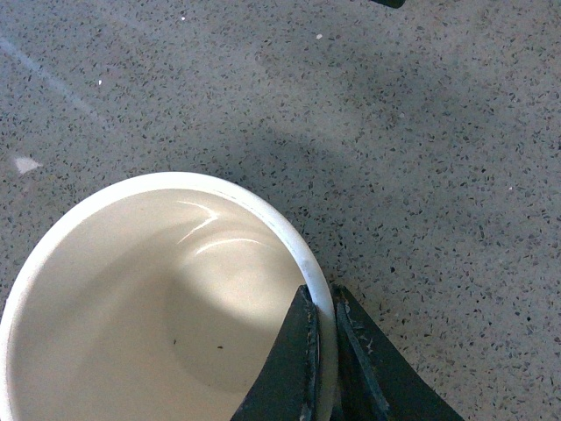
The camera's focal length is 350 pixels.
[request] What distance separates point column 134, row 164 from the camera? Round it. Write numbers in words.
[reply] Twenty-one centimetres.
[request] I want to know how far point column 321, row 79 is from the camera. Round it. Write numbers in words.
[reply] Twenty-one centimetres.
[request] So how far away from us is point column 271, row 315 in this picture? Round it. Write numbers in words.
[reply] Sixteen centimetres.
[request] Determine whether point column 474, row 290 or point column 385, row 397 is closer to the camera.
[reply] Point column 385, row 397.
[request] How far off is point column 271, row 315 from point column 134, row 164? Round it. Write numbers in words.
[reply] Twelve centimetres.
